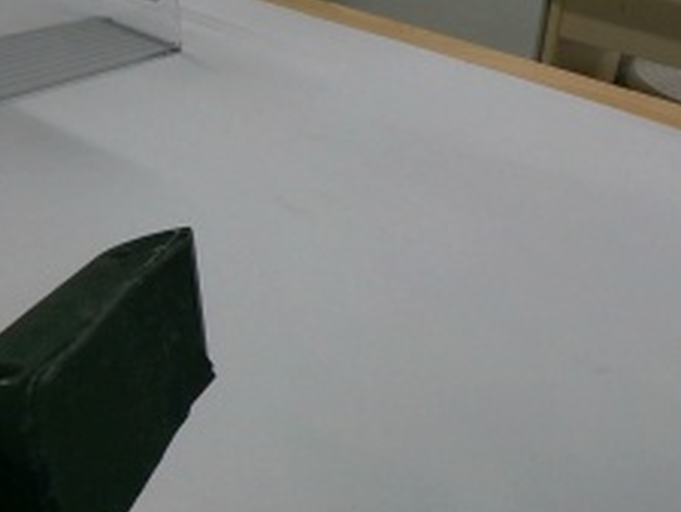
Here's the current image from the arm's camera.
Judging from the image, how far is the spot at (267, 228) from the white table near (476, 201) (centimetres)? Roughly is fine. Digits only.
10
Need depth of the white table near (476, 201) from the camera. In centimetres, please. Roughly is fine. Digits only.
30
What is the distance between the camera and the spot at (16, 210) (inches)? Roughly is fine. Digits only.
12
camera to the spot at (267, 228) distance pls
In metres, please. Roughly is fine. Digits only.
0.29
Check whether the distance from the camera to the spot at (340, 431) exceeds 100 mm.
Yes
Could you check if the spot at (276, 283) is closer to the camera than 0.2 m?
No
